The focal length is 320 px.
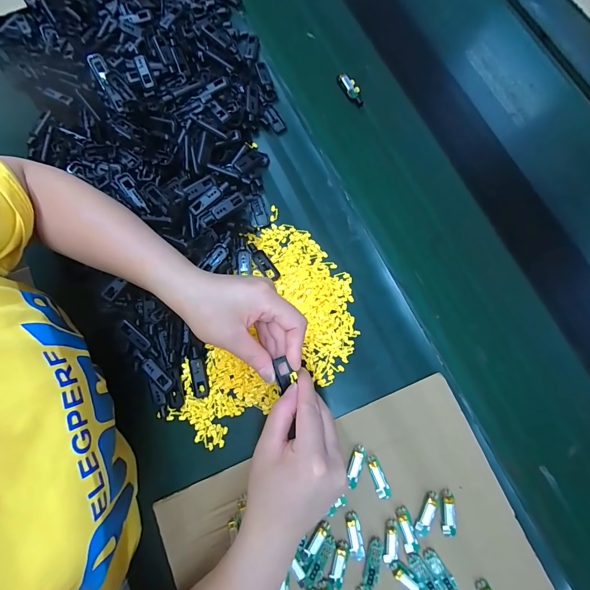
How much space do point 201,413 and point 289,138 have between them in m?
0.37

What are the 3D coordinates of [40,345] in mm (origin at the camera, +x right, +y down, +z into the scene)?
(-179, 35, 223)

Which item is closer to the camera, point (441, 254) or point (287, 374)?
point (287, 374)

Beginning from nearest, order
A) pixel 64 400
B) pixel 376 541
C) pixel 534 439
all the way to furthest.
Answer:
pixel 64 400
pixel 376 541
pixel 534 439

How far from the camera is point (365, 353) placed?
0.37 metres

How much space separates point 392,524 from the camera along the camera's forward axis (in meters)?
0.33

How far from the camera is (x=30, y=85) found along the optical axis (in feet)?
1.44

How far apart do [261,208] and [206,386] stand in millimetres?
231

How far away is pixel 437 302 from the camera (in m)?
0.40

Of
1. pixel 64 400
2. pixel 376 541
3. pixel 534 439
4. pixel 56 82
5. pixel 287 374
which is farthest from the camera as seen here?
pixel 56 82

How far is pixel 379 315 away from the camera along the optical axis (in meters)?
0.38

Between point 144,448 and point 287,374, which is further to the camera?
point 144,448

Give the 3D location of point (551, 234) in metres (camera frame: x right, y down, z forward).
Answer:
(0.510, -0.121, 0.631)

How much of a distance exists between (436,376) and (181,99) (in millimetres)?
463

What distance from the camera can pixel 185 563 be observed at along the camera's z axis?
32.3cm

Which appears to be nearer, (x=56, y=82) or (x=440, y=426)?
(x=440, y=426)

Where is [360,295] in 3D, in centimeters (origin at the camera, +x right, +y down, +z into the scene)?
(8.0, 0.0, 38.7)

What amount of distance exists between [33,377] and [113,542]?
0.15 meters

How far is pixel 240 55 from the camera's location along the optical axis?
44.3 cm

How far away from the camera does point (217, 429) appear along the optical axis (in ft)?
1.17

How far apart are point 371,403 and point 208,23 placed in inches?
21.42

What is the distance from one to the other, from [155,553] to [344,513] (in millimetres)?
199

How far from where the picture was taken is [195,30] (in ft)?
1.44
